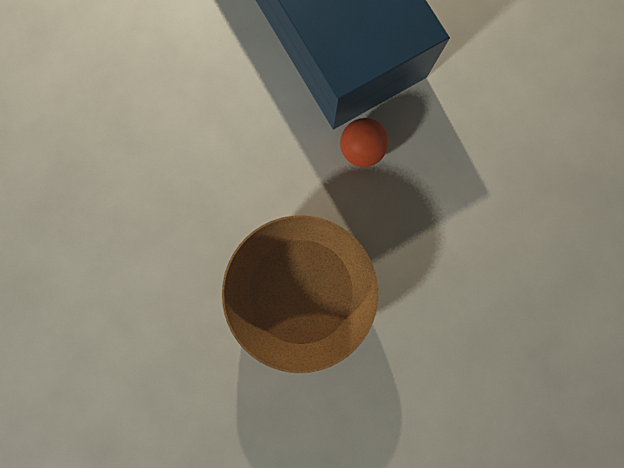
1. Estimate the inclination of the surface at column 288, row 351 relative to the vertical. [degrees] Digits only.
27
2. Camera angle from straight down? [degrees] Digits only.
6
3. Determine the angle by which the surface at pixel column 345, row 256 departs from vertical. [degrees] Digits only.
29
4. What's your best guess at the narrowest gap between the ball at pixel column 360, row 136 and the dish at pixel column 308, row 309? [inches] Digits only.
2
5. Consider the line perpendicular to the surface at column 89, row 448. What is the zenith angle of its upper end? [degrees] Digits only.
0
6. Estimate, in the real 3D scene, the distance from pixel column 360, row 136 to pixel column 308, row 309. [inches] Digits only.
6
